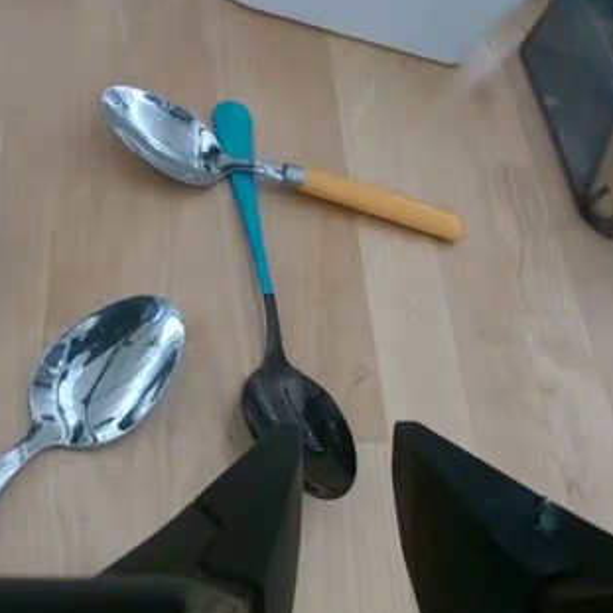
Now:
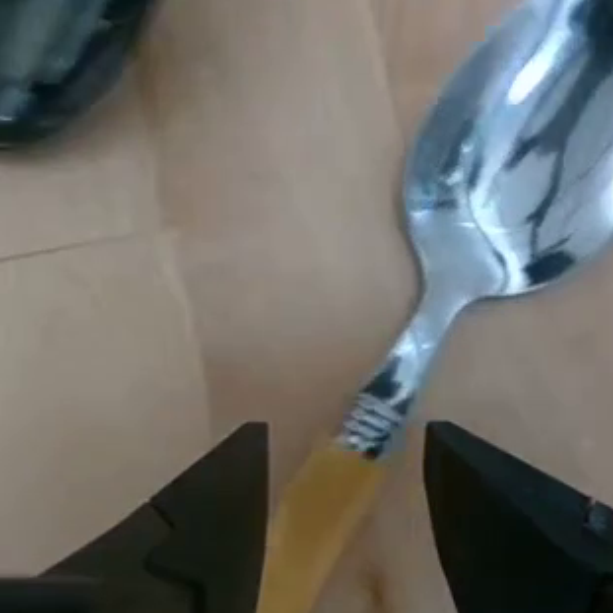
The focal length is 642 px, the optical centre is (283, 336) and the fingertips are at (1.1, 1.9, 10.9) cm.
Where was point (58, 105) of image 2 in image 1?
out of view
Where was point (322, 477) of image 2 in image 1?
out of view
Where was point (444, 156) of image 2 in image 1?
[52, 358]
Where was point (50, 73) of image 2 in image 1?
out of view
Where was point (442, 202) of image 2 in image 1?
[45, 383]
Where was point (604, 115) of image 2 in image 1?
[132, 355]
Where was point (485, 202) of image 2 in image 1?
[66, 386]
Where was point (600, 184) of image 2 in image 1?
[126, 389]
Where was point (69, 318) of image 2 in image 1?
out of view
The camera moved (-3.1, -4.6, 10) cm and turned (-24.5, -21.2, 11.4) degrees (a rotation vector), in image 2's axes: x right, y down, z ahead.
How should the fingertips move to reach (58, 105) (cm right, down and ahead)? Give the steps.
Match in image 1: out of view, so can't triangulate
Estimated depth ≈ 11.5 cm
Right of the camera = (x - centre x) × depth / focal length = (58 - 283) × 11.5 / 642 = -4.0 cm
Down from the camera = (y - centre y) × depth / focal length = (105 - 336) × 11.5 / 642 = -4.1 cm
Offset = (right, down, depth) - fingertips = (-4.0, -4.1, 11.5) - (1.1, 1.9, 10.9) = (-5.1, -6.0, 0.6) cm
Between the fingers? no
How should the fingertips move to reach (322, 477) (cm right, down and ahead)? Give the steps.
Match in image 1: out of view, so can't triangulate
Estimated depth ≈ 11.5 cm
Right of the camera = (x - centre x) × depth / focal length = (322 - 283) × 11.5 / 642 = 0.7 cm
Down from the camera = (y - centre y) × depth / focal length = (477 - 336) × 11.5 / 642 = 2.5 cm
Offset = (right, down, depth) - fingertips = (0.7, 2.5, 11.5) - (1.1, 1.9, 10.9) = (-0.4, 0.6, 0.6) cm
Between the fingers? yes
